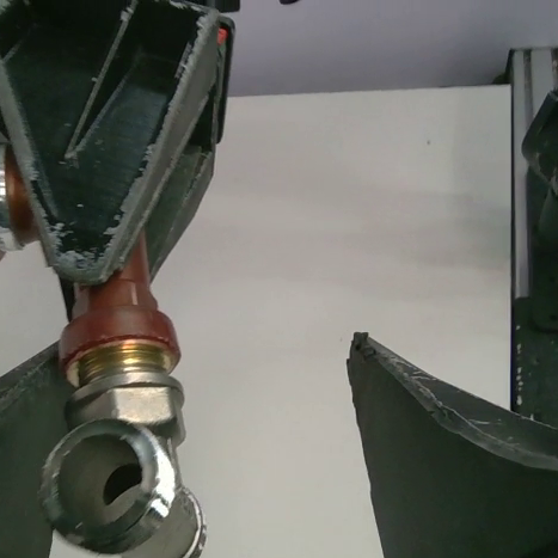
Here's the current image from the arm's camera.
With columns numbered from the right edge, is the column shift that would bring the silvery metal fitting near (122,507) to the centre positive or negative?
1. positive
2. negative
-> 2.
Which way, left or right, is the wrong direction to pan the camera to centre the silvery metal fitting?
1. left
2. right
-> 2.
